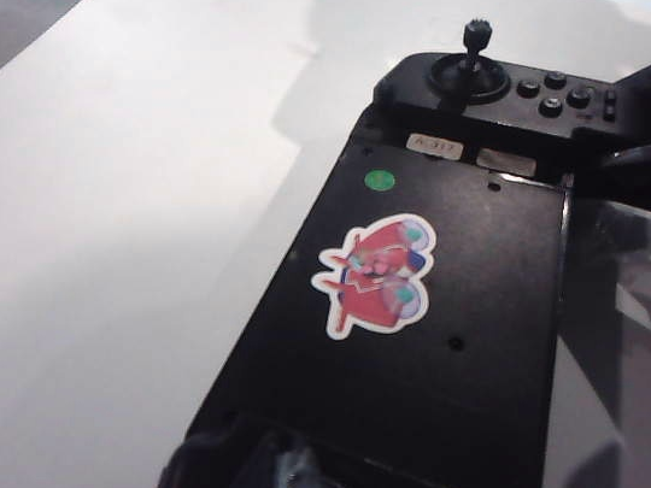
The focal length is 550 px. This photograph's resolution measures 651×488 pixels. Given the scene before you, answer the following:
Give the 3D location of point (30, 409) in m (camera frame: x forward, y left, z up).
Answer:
(0.154, 0.081, -0.045)

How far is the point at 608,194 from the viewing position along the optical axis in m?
0.198

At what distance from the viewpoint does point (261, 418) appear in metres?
0.131

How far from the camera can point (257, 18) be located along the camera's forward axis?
0.290 m

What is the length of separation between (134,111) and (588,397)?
20.5 cm

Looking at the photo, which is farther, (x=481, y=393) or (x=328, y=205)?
(x=328, y=205)

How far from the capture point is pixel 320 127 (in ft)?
0.801

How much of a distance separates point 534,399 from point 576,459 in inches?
1.66

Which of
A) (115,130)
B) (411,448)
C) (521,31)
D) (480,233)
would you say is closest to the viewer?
(411,448)

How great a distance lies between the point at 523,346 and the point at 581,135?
0.084 metres

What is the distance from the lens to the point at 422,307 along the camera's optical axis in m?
0.155

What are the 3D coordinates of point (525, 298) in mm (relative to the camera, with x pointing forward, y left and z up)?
(160, -58, -16)

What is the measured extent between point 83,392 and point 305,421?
0.069 m

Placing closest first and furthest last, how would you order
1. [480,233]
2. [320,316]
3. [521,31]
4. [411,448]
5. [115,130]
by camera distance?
[411,448] < [320,316] < [480,233] < [115,130] < [521,31]

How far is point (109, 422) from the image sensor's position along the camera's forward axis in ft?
0.506

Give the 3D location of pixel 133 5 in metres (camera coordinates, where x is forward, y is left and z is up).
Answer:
(0.281, 0.098, 0.122)

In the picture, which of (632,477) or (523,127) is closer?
(632,477)

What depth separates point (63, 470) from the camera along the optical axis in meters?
0.145

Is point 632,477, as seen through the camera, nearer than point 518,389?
No

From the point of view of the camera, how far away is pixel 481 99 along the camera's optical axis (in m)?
0.200

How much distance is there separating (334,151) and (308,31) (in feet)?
0.299

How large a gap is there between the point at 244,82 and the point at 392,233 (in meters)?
0.125

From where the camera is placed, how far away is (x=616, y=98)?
0.655 feet
